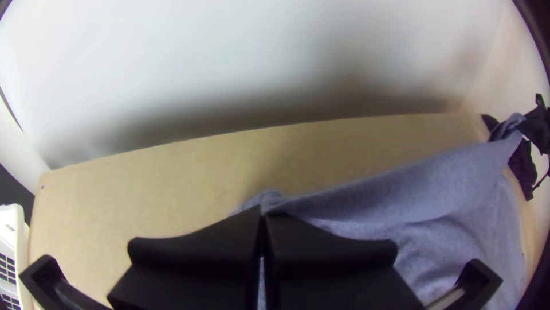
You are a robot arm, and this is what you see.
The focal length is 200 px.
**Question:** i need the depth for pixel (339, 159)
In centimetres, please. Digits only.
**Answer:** 18.2

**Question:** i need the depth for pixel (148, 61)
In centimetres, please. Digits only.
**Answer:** 27.6

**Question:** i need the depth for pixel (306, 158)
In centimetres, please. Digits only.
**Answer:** 18.2

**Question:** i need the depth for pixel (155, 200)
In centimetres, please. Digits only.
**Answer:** 15.4

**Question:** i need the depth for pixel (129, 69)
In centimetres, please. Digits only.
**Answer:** 27.6

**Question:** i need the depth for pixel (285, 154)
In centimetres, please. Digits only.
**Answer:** 18.4

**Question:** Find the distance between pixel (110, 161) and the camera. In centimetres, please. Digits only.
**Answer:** 17.6

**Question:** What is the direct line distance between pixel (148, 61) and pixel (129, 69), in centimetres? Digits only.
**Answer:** 4.3

